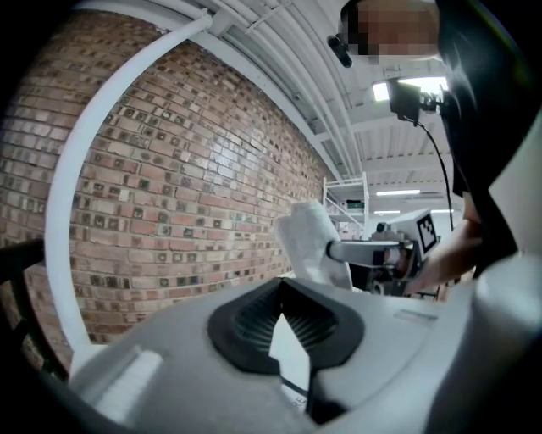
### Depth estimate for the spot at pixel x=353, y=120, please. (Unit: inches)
around 50.9 inches

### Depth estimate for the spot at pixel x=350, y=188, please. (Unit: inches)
around 65.1 inches

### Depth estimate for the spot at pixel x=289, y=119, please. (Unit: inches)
around 48.4 inches

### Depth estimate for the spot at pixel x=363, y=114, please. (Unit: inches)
around 47.0 inches

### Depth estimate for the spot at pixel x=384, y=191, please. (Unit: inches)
around 119.2 inches

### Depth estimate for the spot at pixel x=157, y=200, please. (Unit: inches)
around 17.6 inches

